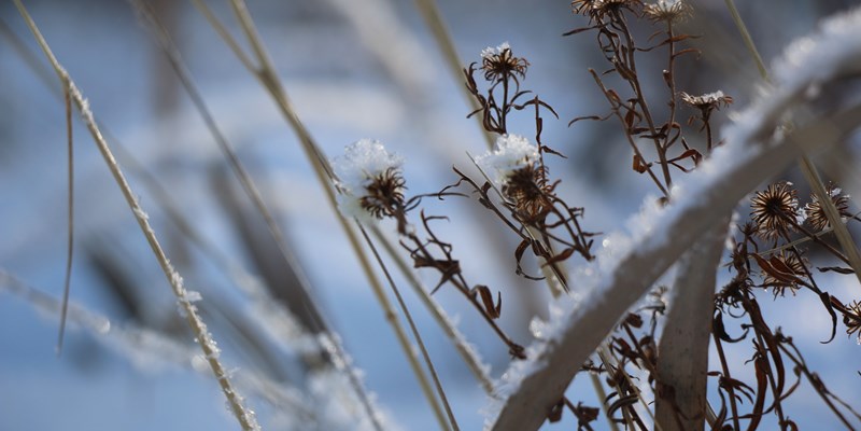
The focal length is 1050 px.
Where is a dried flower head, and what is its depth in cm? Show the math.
Pixel: (519, 176)
Opposite edges: (498, 138), (542, 216)
Span in the image = sqrt((542 - 498)**2 + (216 - 138)**2) = 90 px
Physical span ~ 1.5 cm
Distance = focal length * physical span / span in the image = 1050 * 1.5 / 90 = 17.5 cm
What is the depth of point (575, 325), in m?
0.160
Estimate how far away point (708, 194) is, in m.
0.150
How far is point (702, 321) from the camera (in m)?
0.175
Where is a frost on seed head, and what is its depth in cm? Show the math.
Pixel: (362, 175)
Opposite edges: (346, 214), (376, 140)
Span in the image = sqrt((376 - 346)**2 + (214 - 140)**2) = 80 px
Physical span ~ 1.4 cm
Distance = focal length * physical span / span in the image = 1050 * 1.4 / 80 = 18.4 cm
